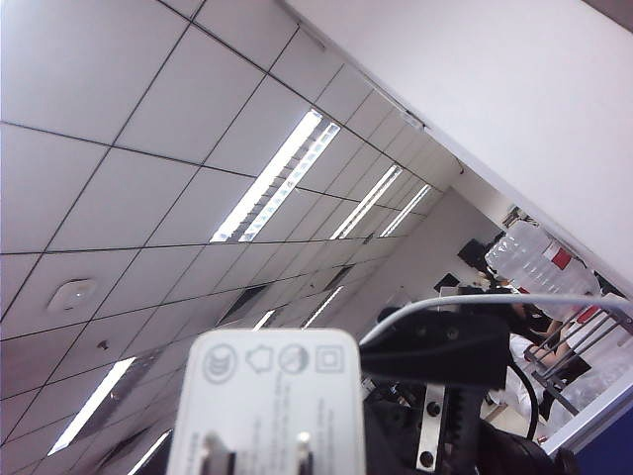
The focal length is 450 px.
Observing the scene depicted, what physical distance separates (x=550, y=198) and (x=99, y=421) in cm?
396.6

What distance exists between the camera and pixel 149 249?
2.563 m

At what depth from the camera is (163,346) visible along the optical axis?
146.83 inches

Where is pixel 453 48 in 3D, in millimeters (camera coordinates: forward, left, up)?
(1573, -456, 651)

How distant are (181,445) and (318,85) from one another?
271.7 cm

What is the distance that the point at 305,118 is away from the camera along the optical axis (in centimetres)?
278.3

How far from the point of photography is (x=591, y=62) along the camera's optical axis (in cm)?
135.8

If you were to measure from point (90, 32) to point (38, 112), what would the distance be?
320 millimetres

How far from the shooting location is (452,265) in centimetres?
587.1

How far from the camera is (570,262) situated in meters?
1.694

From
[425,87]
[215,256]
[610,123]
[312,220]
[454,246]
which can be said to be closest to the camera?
[610,123]

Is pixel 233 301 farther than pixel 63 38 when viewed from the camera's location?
Yes

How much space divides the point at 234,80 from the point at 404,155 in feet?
9.453

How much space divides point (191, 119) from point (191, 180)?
42.1 cm

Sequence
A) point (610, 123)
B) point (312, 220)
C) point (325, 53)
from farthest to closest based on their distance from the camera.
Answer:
1. point (312, 220)
2. point (325, 53)
3. point (610, 123)

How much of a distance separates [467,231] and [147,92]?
477.8 centimetres

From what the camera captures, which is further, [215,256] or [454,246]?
[454,246]

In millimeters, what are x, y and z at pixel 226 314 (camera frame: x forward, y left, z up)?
(4260, 914, -740)

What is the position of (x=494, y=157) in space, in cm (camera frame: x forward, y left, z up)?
(155.8, -59.2, 27.0)

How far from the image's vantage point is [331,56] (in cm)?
253.6

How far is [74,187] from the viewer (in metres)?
1.840

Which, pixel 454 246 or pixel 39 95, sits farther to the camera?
pixel 454 246

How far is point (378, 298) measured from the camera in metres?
6.408
